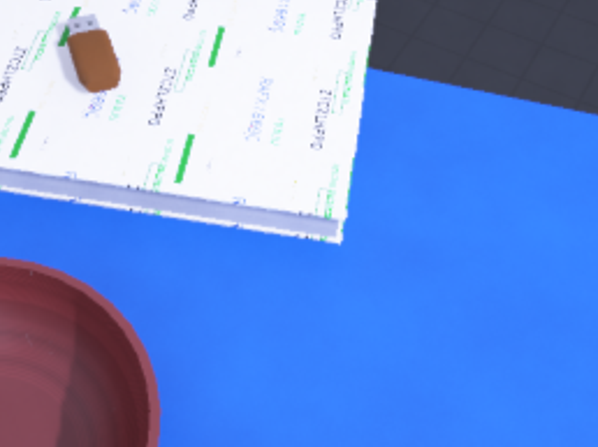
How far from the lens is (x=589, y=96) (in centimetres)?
39.2

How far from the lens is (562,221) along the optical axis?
348 mm

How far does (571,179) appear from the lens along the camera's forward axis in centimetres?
36.2

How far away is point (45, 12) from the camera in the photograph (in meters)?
0.378

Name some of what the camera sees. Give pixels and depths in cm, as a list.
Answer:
- book [179, 114]: 34.7 cm
- USB stick [93, 54]: 35.2 cm

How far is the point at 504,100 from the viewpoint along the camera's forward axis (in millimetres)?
386
